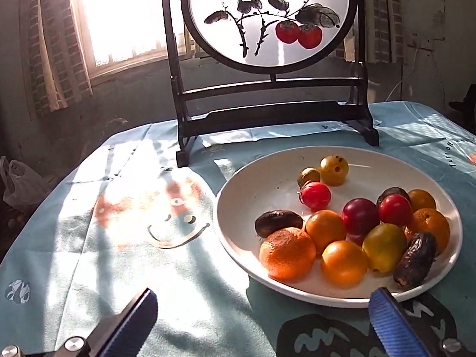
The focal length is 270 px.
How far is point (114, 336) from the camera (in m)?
0.073
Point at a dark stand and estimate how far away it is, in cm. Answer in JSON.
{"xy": [354, 111], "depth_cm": 47.2}
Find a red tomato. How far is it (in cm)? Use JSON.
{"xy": [395, 209], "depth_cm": 21.2}
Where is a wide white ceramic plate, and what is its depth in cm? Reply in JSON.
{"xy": [263, 186], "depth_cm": 32.7}
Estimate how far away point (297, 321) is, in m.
0.184
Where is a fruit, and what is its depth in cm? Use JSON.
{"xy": [287, 252], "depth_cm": 19.8}
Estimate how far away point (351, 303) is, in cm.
16.0
